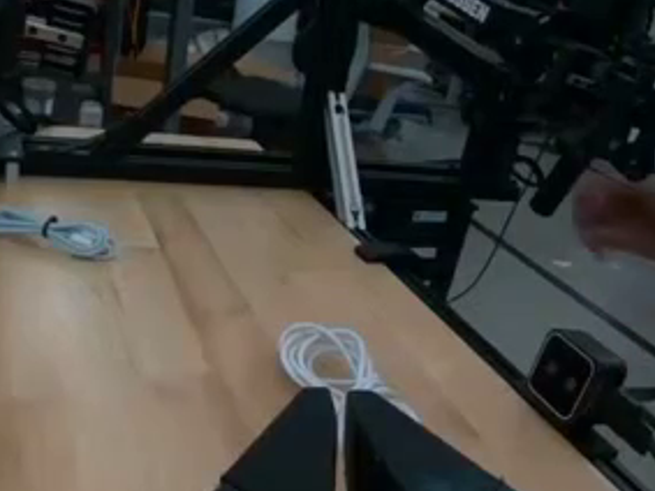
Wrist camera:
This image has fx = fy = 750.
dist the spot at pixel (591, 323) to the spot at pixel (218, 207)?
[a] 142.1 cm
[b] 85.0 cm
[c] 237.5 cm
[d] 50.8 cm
c
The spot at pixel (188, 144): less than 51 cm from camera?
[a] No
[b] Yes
a
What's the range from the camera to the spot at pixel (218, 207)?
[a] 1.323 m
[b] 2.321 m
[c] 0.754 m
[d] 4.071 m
c
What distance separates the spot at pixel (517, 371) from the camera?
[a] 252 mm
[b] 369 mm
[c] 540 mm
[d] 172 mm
c
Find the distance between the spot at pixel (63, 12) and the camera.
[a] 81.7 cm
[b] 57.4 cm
b
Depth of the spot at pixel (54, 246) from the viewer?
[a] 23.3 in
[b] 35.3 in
a
